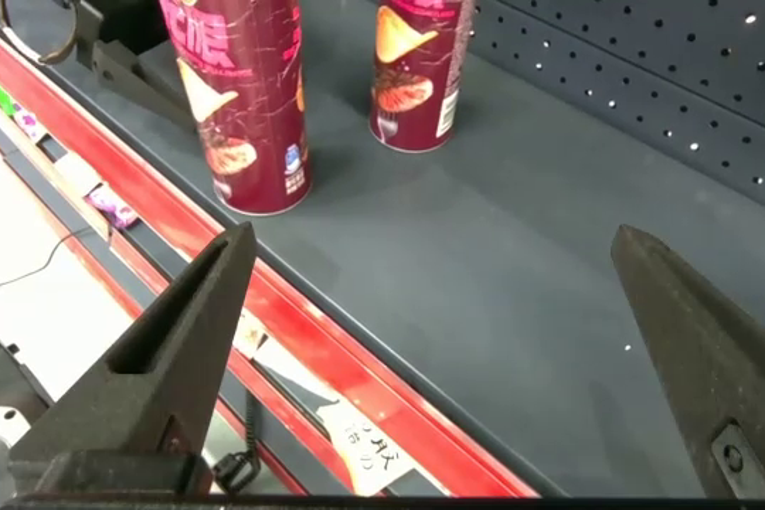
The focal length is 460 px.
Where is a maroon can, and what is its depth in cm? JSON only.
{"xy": [235, 37], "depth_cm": 20.4}
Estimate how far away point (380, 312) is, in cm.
26.4
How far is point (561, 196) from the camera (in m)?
0.332
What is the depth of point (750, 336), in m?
0.084
